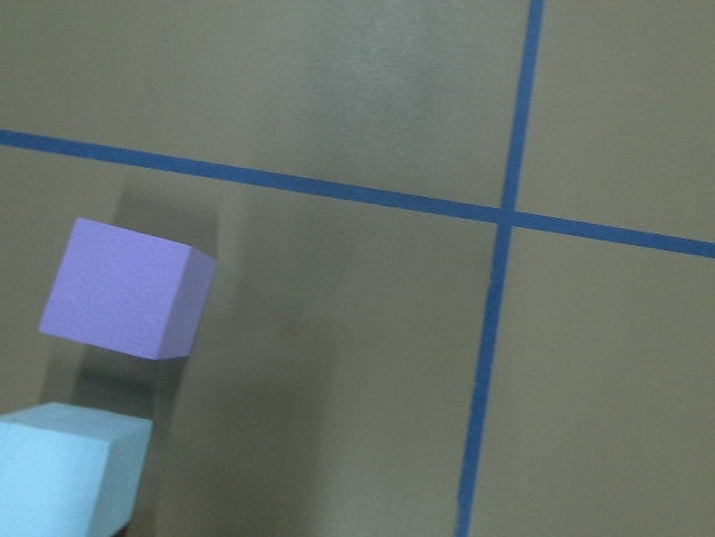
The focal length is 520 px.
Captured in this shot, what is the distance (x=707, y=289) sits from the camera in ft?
1.106

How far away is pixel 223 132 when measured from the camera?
33.4 cm

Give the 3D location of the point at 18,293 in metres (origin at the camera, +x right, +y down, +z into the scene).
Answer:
(-0.208, 0.017, 0.315)

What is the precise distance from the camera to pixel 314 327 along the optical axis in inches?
12.68

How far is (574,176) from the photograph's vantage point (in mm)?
342

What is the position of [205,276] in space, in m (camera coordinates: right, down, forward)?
(-0.090, 0.006, 0.303)

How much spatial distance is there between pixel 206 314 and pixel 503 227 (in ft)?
0.647

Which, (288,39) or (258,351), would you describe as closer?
(258,351)

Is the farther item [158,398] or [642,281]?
[642,281]

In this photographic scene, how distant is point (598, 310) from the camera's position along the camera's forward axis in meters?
0.332

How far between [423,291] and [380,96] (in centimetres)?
13.2

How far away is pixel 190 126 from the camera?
0.333m

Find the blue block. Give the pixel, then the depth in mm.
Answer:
[68, 473], 235 mm

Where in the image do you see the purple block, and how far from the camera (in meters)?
[125, 288], 0.260 meters

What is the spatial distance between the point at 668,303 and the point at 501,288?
0.111 m

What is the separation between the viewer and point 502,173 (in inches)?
13.38

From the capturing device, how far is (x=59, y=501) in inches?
9.20

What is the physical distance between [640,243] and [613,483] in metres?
0.154
